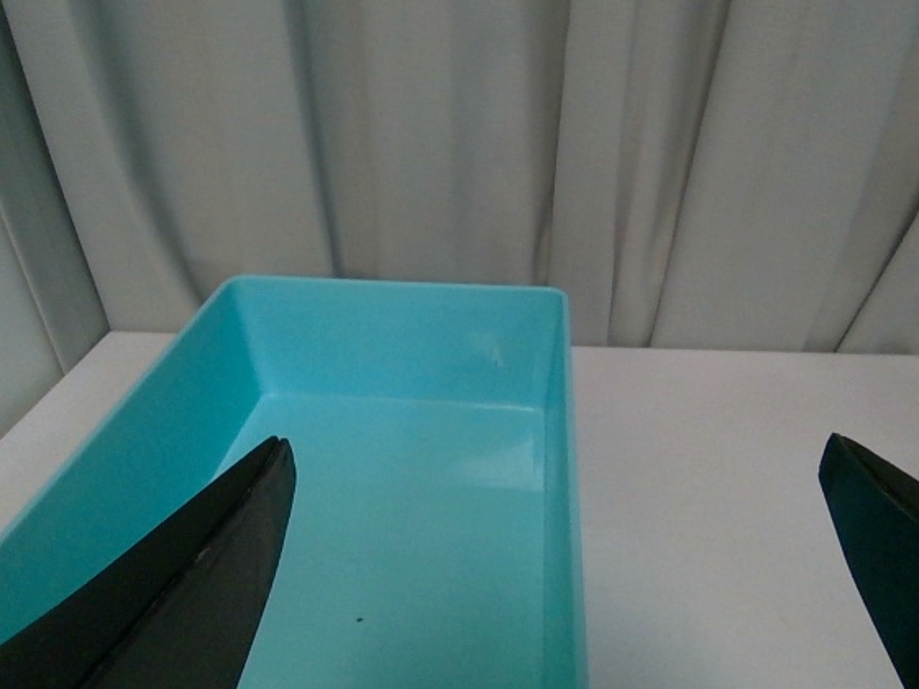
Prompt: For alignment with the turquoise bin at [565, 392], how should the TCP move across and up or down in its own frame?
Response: right: 1.3 inches, then down: 5.6 inches

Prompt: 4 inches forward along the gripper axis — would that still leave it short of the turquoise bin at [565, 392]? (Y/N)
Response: Y

